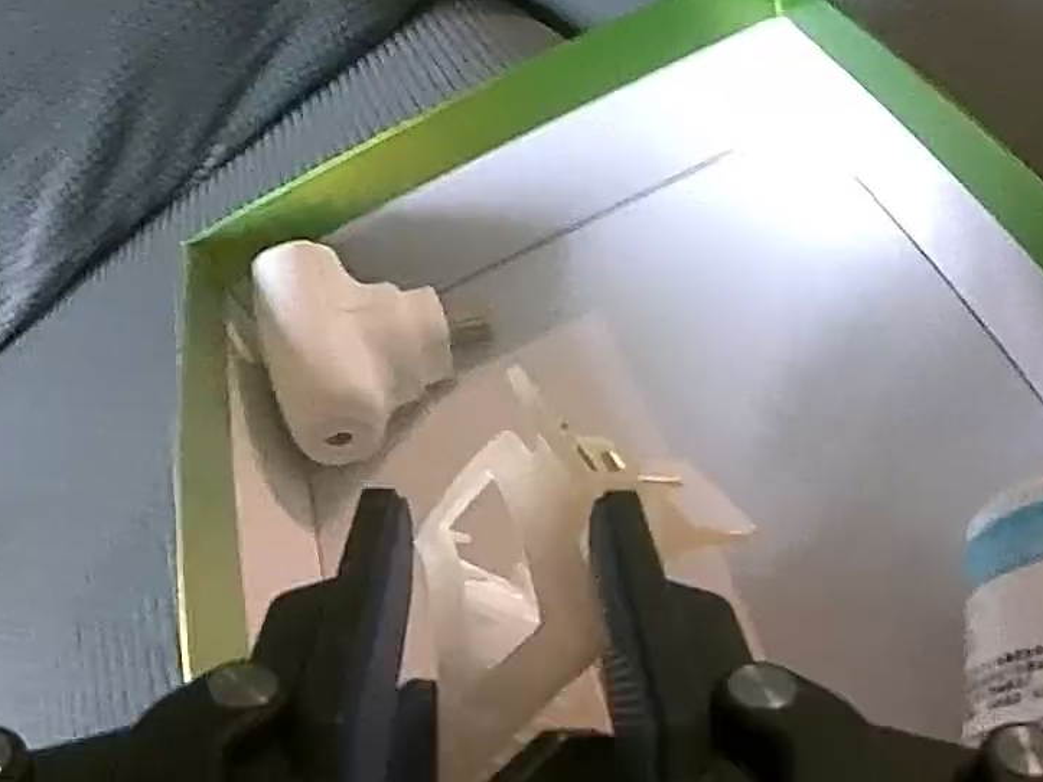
Prompt: Is the white adapter narrower than 2 cm or not?
Response: no

Prompt: Which side of the image should the white adapter move toward to become horizontally centred?
Response: right

